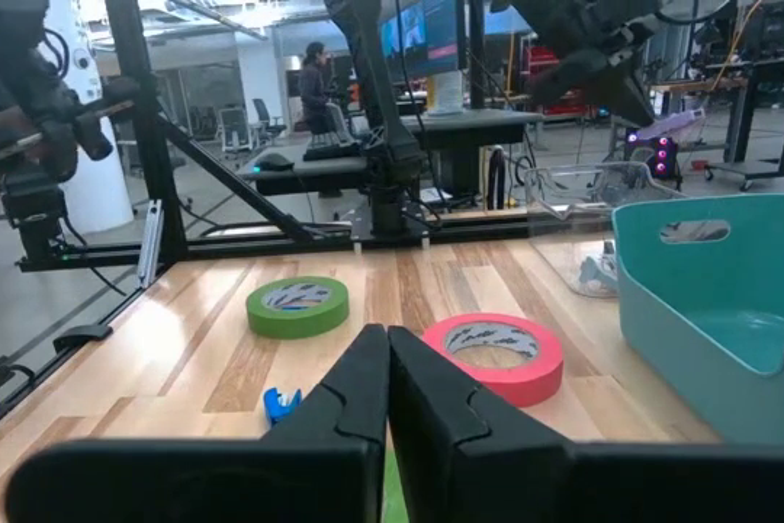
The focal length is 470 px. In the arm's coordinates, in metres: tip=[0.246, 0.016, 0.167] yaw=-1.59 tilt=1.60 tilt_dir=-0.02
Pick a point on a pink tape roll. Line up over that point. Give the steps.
Pink tape roll: at (526, 384)
Where the gripper would land: below the picture
Gap right in the picture ~ 0.116 m
Gap up in the picture ~ 0.213 m
Picture right, in the arm's axes = (cos(yaw), sin(yaw)) = (cos(-1.59), sin(-1.59)) = (-0.019, -1.000)
Picture up, in the arm's axes = (-sin(yaw), cos(yaw)) = (1.000, -0.019)
Move = gap right * picture right + gap up * picture up = 0.116 * (-0.019, -1.000) + 0.213 * (1.000, -0.019) = (0.211, -0.120) m
Goal = tip + move = (0.246, 0.016) + (0.211, -0.120) = (0.457, -0.104) m
Length of the move = sqrt(0.211**2 + (-0.120)**2) = 0.243 m
Lined up before moving (within 0.02 m)? 0.243 >= 0.02, so no
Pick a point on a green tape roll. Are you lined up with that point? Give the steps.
Green tape roll: at (298, 307)
Where the gripper would land: below the picture
Gap right in the picture ~ -0.074 m
Gap up in the picture ~ 0.383 m
Picture right, in the arm's axes = (cos(yaw), sin(yaw)) = (cos(-1.59), sin(-1.59)) = (-0.019, -1.000)
Picture up, in the arm's axes = (-sin(yaw), cos(yaw)) = (1.000, -0.019)
Move = gap right * picture right + gap up * picture up = -0.074 * (-0.019, -1.000) + 0.383 * (1.000, -0.019) = (0.384, 0.067) m
Goal = tip + move = (0.246, 0.016) + (0.384, 0.067) = (0.630, 0.083) m
Length of the move = sqrt(0.384**2 + 0.067**2) = 0.390 m
Lined up (within 0.02 m)? 0.390 >= 0.02, so no
